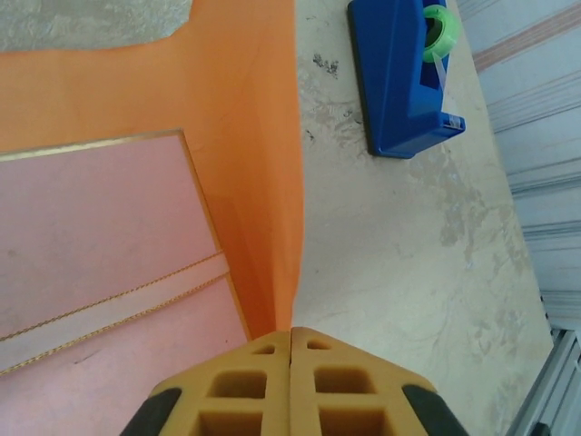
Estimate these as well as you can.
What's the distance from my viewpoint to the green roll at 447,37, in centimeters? 29.2
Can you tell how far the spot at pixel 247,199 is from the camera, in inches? 8.4
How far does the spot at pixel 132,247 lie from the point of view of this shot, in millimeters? 123
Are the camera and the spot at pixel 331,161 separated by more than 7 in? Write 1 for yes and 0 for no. 1
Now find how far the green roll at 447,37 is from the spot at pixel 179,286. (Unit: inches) 11.6
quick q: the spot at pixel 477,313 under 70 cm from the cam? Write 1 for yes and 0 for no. 1
